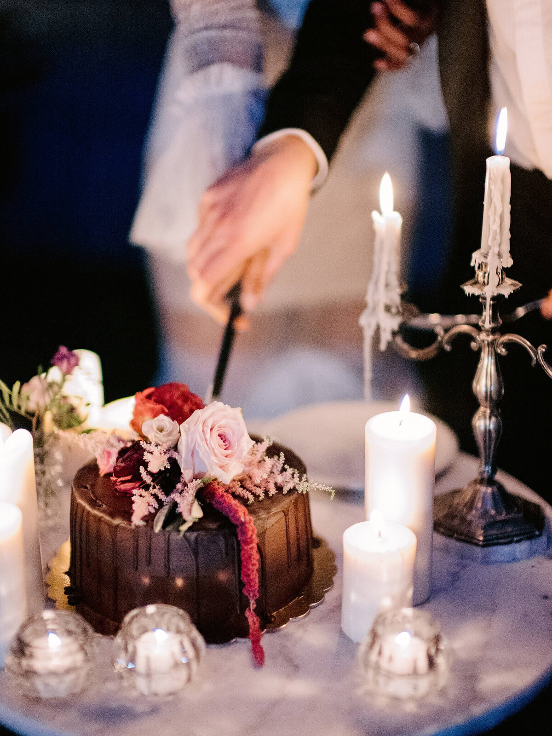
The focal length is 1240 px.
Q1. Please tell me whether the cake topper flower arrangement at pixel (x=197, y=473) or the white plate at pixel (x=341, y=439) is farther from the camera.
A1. The white plate.

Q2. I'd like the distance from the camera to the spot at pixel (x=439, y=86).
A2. 132.5 cm.

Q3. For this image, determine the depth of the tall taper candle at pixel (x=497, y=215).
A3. 104.6 cm.

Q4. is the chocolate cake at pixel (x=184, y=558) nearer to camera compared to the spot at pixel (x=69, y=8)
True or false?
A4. True.

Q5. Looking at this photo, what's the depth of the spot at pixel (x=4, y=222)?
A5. 138.1 cm.

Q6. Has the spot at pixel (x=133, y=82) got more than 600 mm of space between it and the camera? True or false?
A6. True.

